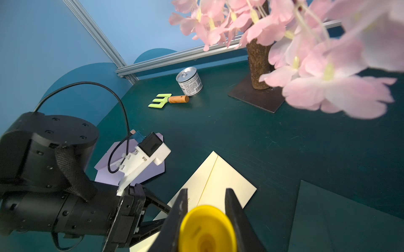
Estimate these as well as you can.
**How much distance separates the camera from the point at (x=360, y=79)?
a: 29 mm b: 121 mm c: 47 mm d: 75 mm**
d

**What is the distance between the yellow glue stick located at (x=206, y=228) and the point at (x=38, y=205), measured point to point?
a: 197 mm b: 363 mm c: 58 mm d: 107 mm**
a

**What depth would a depth sensor at the camera report for the yellow glue stick located at (x=206, y=228)?
a: 38 mm b: 73 mm**
b

**Say the depth of the point at (x=122, y=128).
a: 111 mm b: 189 mm c: 542 mm d: 320 mm**
c

**Of the two, the point at (x=38, y=205) and the point at (x=291, y=222), which one is farther back?
a: the point at (x=38, y=205) b: the point at (x=291, y=222)**
b

**farther from camera: the point at (x=85, y=109) than the point at (x=325, y=60)?
a: No b: Yes**
b

**Report the depth value at the point at (x=169, y=230).
a: 37 mm b: 20 mm c: 126 mm d: 69 mm**
d

